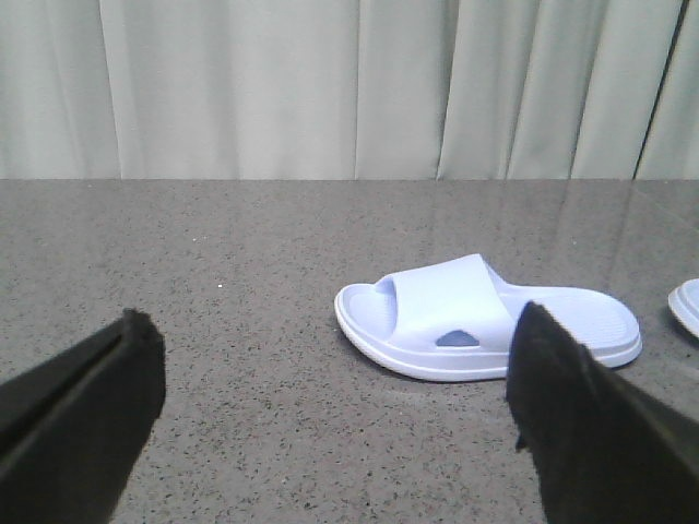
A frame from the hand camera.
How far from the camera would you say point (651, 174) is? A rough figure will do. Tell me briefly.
78 cm or so.
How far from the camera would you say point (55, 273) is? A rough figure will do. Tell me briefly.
51 cm or so.
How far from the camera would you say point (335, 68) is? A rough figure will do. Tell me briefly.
67 cm or so.
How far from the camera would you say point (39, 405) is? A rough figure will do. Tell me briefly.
7 cm or so.
